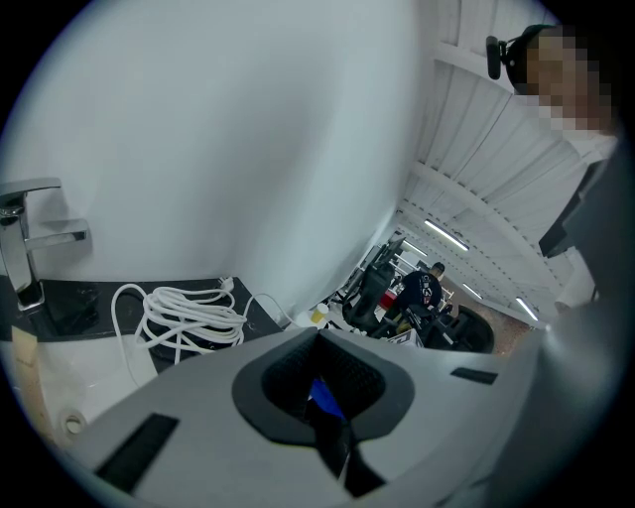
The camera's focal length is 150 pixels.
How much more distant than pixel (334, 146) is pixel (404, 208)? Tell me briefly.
Around 4.08 m, I think.

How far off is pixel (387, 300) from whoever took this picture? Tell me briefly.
Maybe 3.41 m.

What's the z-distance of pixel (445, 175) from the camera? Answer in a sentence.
The camera is 2.43 m from pixel (445, 175).

